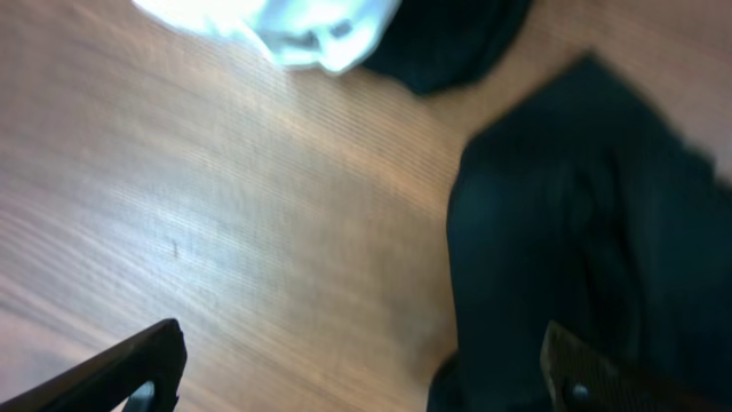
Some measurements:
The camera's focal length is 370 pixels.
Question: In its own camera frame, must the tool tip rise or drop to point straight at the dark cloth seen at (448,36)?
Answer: up

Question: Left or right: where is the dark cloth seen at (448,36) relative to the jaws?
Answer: right

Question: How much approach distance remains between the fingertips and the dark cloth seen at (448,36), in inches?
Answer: roughly 4.5 in

